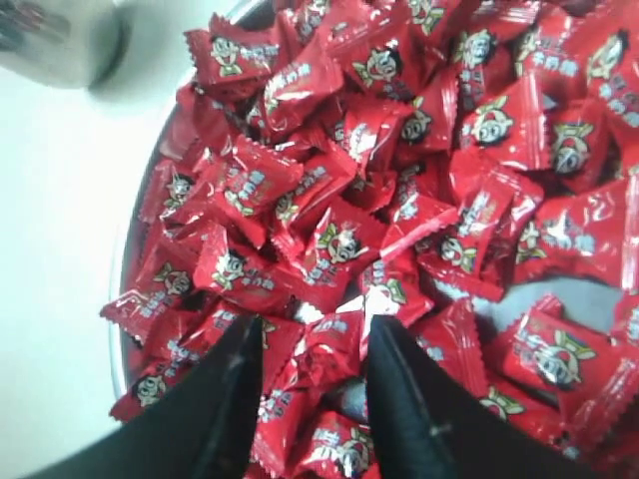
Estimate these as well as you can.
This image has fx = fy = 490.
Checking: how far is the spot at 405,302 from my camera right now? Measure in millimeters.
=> 168mm
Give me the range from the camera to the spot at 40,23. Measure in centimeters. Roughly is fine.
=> 28cm
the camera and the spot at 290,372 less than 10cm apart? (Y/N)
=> N
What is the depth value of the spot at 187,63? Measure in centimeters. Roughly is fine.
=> 27cm
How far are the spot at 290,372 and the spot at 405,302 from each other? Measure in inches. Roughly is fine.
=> 2in
